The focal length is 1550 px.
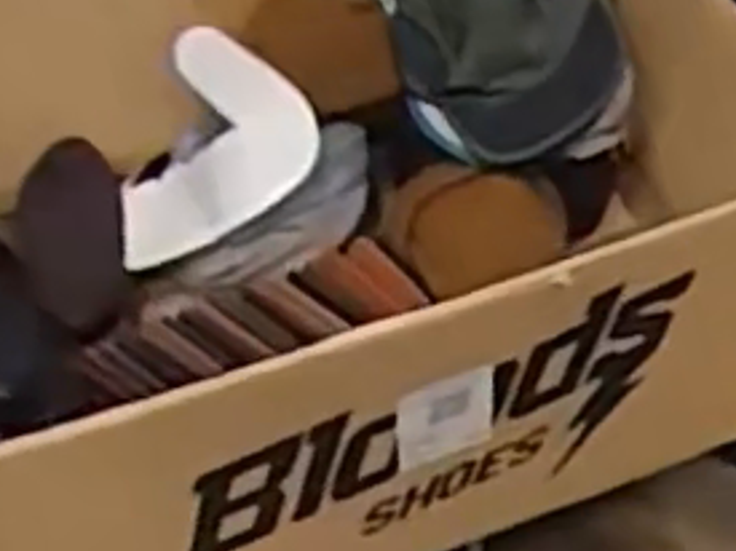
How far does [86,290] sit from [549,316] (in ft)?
1.65

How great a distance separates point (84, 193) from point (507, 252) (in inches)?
14.67

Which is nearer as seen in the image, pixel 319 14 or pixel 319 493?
pixel 319 493

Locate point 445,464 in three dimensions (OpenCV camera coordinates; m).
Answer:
(0.059, 0.145, 1.190)

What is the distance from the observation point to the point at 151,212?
1372mm

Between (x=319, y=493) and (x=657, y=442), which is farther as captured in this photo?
(x=657, y=442)

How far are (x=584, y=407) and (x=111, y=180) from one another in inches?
18.22

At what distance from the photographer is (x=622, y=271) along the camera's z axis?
3.626 feet

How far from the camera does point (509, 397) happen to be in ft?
3.79

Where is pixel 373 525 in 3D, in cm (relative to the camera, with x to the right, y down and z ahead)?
(0.4, 19.5, 120.7)

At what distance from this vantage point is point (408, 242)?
52.35 inches

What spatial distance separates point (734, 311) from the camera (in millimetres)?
1186

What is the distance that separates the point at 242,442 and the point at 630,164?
524mm

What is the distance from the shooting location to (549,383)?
117.8cm

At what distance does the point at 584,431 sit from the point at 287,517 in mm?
250

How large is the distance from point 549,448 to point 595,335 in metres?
0.12

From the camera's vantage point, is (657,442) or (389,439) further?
(657,442)

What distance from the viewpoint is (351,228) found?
4.477 ft

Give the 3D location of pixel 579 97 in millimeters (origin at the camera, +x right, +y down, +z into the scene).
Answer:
(172, -144, 1267)

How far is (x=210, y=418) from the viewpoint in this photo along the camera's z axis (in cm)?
104.9

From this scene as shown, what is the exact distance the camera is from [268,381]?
1.03 meters
